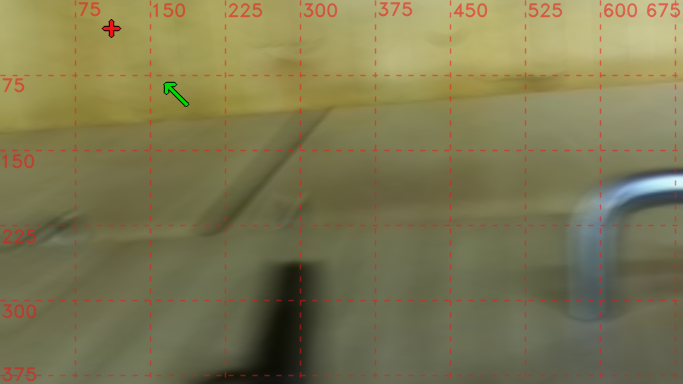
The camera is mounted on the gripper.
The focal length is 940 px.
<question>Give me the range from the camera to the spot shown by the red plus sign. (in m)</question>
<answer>0.950 meters</answer>
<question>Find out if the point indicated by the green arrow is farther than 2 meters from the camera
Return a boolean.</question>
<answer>False</answer>
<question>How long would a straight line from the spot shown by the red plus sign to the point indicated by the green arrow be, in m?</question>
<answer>0.076 meters</answer>
